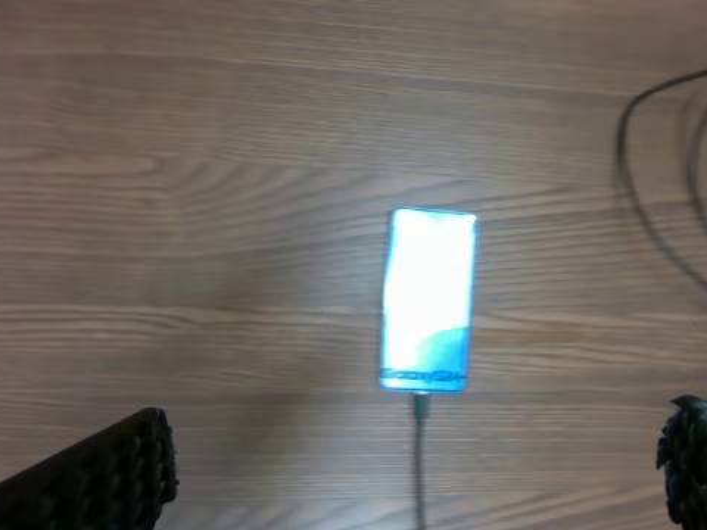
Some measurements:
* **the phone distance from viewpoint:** 16.5 in.
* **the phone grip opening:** 3.1 in.
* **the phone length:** 6.2 in.
